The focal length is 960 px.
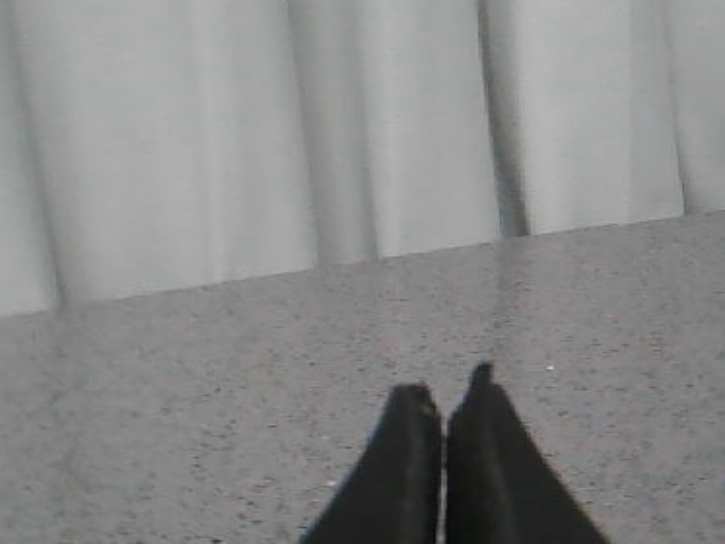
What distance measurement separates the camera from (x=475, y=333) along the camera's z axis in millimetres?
521

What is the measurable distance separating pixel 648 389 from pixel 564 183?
257 mm

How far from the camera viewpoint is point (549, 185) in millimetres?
679

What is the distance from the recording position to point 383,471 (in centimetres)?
9.3

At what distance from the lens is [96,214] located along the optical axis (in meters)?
0.614

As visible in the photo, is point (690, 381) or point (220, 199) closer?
point (690, 381)

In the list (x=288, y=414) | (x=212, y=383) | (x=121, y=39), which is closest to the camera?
(x=288, y=414)

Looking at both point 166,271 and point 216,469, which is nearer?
point 216,469

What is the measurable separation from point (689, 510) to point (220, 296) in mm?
320

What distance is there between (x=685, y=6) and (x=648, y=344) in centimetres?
32.8

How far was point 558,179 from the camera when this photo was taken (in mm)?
677

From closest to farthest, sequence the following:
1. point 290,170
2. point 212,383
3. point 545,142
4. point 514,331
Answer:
point 212,383
point 514,331
point 290,170
point 545,142

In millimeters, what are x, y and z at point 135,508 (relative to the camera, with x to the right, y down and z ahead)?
(-86, 89, 388)

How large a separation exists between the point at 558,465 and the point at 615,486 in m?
0.026

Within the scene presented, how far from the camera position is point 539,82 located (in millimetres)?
653

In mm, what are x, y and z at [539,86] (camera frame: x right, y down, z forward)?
(123, -129, 653)

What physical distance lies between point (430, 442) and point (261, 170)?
20.20 inches

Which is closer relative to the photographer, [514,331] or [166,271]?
[514,331]

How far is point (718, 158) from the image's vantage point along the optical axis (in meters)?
0.756

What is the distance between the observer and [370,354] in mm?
505

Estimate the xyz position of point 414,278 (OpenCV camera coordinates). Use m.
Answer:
(0.033, 0.004, 0.603)

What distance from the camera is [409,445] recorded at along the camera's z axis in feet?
0.318

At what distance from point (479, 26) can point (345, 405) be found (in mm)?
301
